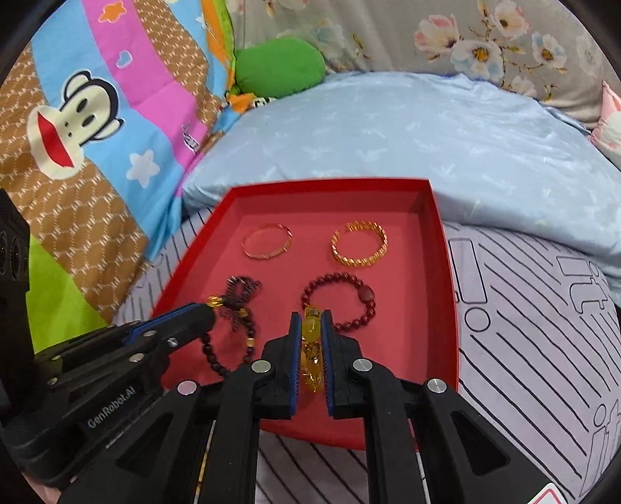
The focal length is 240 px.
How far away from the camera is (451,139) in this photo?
0.999 feet

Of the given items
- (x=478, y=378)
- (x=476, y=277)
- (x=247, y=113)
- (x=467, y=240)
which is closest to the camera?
(x=478, y=378)

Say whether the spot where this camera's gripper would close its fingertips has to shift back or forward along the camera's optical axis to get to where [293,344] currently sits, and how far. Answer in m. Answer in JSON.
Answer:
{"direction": "back", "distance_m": 0.036}

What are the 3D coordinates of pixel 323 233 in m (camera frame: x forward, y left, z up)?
(0.269, -0.013, 0.030)

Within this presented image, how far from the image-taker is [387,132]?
0.343 metres

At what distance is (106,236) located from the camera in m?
0.245

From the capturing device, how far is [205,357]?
19.7 cm

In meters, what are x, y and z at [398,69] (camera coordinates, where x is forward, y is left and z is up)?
(0.670, -0.338, 0.744)

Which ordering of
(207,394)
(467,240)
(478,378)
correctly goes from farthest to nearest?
(467,240) → (478,378) → (207,394)

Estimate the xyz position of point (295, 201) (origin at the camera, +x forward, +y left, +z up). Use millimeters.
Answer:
(286, 20, 73)

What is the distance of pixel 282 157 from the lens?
13.26 inches

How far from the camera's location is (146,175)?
0.999 ft

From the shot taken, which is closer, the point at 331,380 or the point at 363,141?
the point at 331,380

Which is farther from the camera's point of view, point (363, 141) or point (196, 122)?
point (196, 122)

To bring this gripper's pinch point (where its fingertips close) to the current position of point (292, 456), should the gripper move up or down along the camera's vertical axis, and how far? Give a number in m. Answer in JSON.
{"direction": "down", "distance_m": 0.104}

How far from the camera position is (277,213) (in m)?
0.306

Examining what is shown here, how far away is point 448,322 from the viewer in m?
0.137

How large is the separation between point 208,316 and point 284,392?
0.092m

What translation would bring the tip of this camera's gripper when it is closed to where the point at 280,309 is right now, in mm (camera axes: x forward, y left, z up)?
(88, 30, -9)

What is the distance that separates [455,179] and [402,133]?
0.499 feet

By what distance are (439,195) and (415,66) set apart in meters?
0.825

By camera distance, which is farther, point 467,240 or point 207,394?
point 467,240

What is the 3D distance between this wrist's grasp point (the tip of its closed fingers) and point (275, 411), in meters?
0.068

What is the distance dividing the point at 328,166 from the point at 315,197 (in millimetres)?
56

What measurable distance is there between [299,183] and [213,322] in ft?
0.606

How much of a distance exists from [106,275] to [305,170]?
0.318 m

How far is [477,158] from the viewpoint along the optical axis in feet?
0.861
